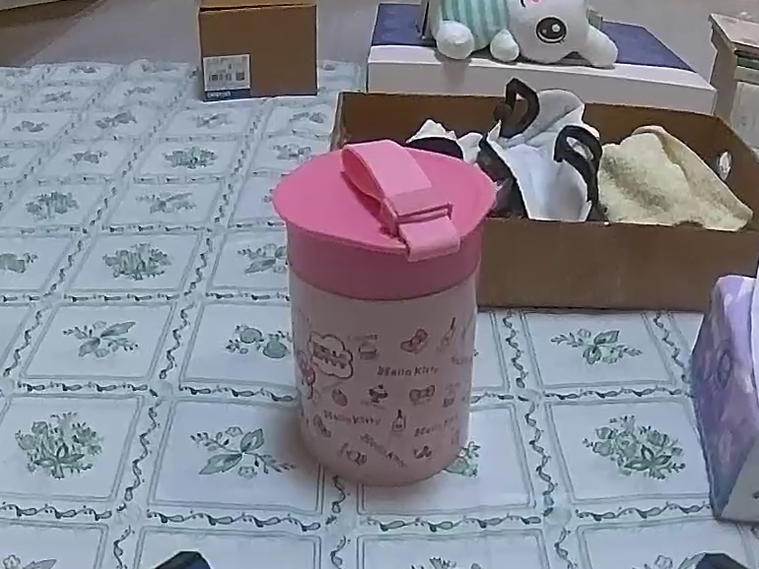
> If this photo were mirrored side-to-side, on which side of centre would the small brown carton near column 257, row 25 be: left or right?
right
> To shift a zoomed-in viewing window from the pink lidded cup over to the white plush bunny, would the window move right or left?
right
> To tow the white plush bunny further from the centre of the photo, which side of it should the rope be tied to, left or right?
right
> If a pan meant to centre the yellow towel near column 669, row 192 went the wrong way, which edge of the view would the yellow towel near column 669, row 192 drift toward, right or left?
right
